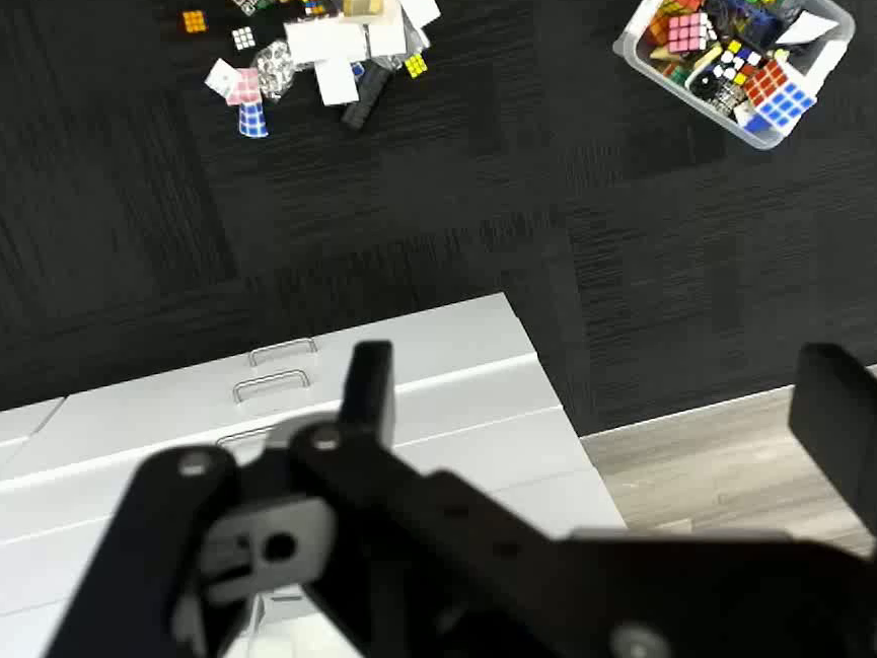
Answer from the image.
- Check whether the width of the cube located at x=783, y=101 is under 0.2 metres. Reply YES or NO.
- YES
